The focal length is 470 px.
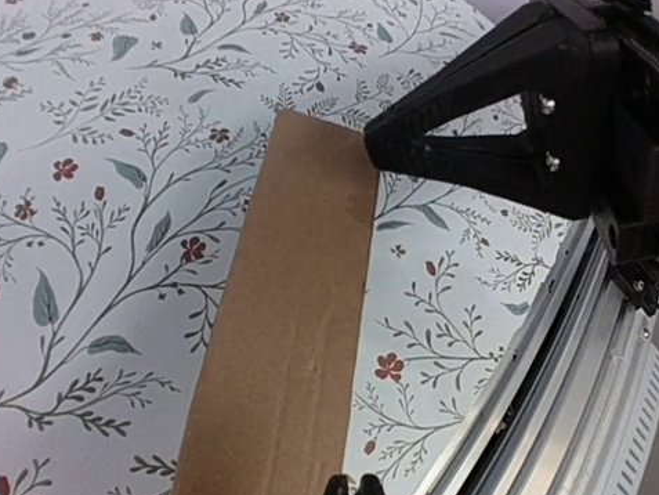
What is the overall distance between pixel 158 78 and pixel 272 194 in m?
0.19

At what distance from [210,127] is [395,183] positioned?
0.451ft

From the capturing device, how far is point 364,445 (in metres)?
0.24

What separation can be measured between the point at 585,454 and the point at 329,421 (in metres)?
0.24

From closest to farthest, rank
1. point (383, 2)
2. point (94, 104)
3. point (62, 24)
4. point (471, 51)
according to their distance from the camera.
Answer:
point (471, 51) → point (94, 104) → point (62, 24) → point (383, 2)

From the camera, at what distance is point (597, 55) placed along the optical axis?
0.11m

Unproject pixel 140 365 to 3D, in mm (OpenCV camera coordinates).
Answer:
(-95, 59, 219)

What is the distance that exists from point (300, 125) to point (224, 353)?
0.346 feet

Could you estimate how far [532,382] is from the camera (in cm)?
30.0

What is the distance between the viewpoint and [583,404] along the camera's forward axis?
303 millimetres

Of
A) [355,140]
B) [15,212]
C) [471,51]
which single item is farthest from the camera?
[15,212]

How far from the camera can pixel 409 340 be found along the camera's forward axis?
280 mm

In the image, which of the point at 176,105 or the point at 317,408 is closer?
the point at 317,408

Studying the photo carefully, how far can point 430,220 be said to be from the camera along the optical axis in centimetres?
33.4

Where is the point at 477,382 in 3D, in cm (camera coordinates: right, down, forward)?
(9.4, 8.6, 28.3)

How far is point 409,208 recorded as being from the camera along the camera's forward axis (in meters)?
0.33

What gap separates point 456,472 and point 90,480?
0.20 meters

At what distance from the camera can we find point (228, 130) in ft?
1.01

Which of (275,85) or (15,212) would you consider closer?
(15,212)

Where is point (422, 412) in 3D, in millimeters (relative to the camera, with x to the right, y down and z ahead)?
(53, 96, 259)

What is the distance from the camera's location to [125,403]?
8.16 inches

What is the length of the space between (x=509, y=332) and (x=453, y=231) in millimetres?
84

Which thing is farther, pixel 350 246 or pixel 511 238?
pixel 511 238
